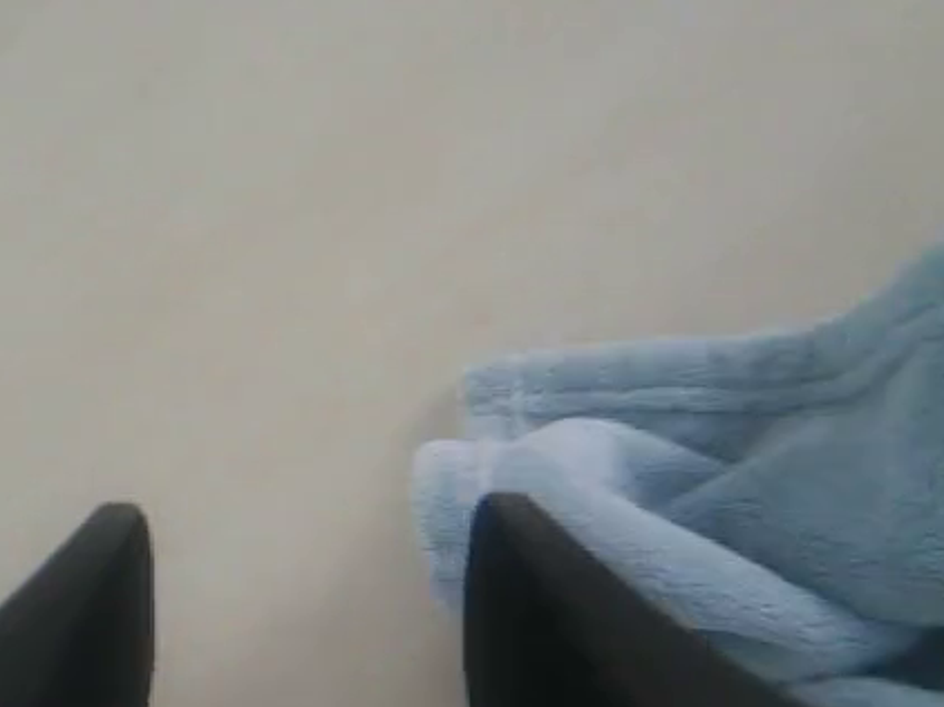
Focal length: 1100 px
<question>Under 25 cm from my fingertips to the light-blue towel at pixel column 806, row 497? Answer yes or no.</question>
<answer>yes</answer>
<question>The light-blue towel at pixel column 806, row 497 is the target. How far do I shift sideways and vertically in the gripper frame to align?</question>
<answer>11.5 cm right; 5.5 cm down</answer>
